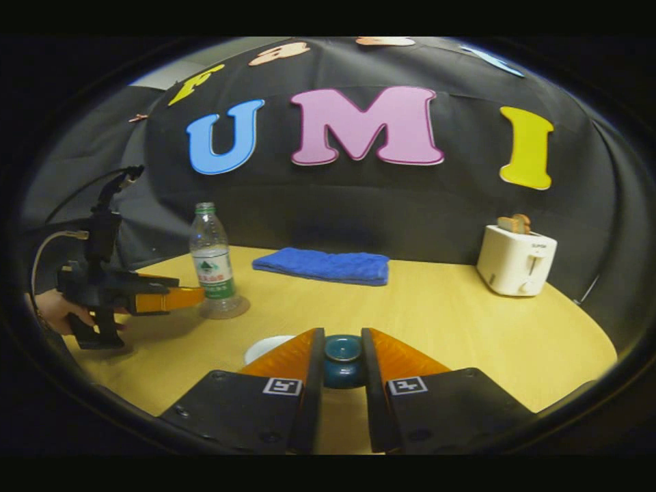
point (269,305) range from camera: 14in
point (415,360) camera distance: 3in
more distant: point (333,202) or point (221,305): point (333,202)
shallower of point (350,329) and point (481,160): point (350,329)
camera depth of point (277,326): 11in
